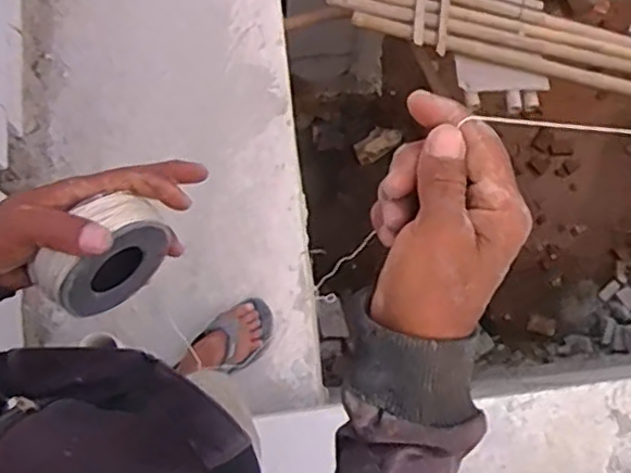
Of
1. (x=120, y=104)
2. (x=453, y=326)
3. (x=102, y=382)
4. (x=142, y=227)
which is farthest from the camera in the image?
(x=120, y=104)

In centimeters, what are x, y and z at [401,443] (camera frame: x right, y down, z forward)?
(4.2, 10.1, 33.5)

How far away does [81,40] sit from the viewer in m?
1.554

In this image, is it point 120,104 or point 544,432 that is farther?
point 120,104

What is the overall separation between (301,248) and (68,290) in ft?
3.356

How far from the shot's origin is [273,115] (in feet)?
4.988

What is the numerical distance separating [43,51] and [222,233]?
57.6 centimetres

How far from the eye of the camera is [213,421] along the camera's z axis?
598 mm

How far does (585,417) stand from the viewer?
4.504 feet

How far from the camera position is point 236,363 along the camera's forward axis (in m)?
1.368

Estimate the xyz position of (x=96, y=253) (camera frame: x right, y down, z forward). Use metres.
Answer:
(-0.136, 0.010, 0.427)

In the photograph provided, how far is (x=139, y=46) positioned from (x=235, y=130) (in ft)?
0.968

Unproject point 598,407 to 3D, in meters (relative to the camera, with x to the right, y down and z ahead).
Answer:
(0.567, 0.342, 1.375)

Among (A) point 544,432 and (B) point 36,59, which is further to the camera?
(B) point 36,59

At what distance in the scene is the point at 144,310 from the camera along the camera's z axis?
56.60 inches

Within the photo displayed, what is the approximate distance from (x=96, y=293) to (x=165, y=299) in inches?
38.38

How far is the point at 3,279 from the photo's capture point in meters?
0.462

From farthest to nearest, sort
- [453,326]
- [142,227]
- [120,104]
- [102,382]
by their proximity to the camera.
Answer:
1. [120,104]
2. [102,382]
3. [142,227]
4. [453,326]

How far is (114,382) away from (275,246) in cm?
88.2

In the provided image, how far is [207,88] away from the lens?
5.040ft

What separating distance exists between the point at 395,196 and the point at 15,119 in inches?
51.05

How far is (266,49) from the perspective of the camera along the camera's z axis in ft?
5.097

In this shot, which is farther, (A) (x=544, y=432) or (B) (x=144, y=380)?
(A) (x=544, y=432)
